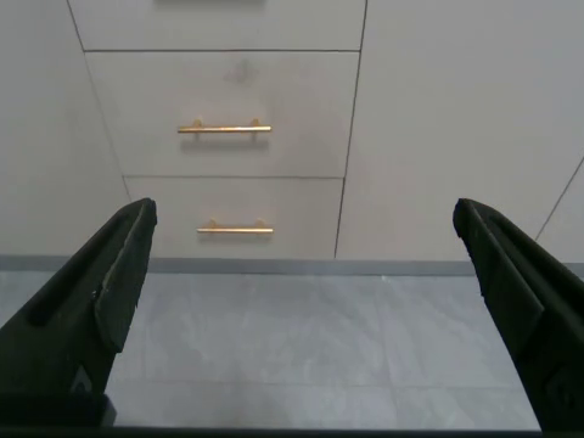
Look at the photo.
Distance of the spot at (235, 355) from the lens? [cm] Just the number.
79.6
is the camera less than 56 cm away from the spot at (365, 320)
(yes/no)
no
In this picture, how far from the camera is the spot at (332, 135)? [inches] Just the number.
25.9
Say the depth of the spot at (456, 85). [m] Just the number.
0.605
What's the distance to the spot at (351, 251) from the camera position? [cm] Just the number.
85.2
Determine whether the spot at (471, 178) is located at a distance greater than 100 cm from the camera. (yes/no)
no
